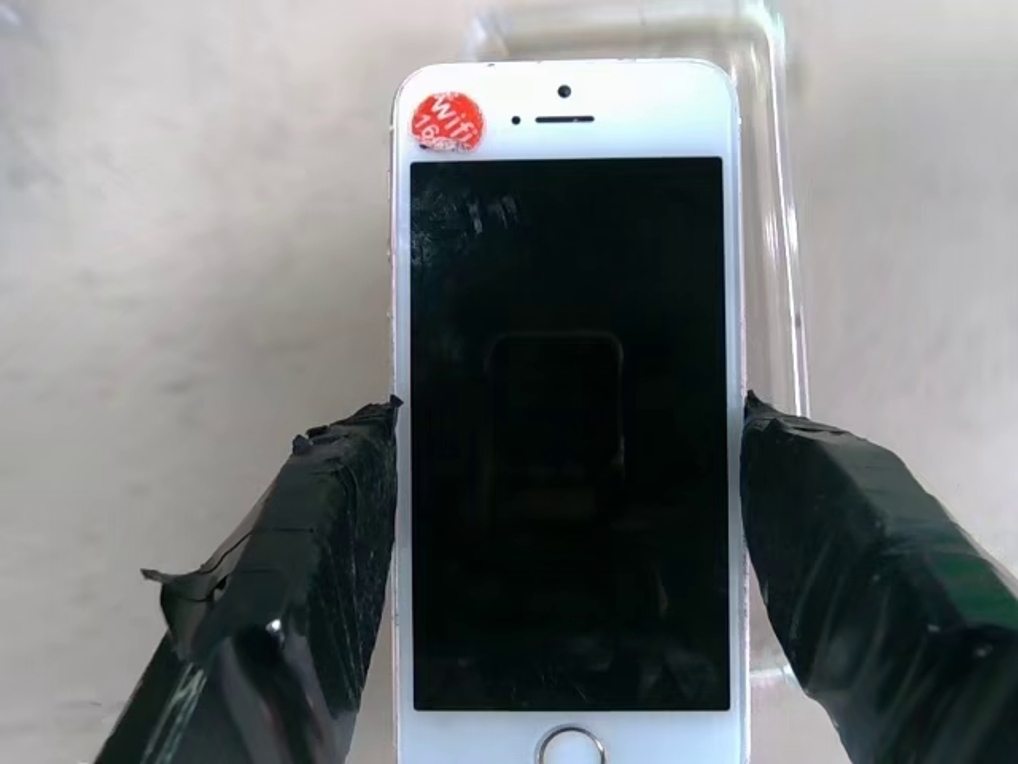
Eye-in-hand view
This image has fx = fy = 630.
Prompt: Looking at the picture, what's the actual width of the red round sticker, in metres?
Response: 0.011 m.

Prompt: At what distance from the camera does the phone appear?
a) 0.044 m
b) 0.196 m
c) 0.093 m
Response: c

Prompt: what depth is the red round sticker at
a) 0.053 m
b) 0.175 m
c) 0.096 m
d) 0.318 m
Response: c

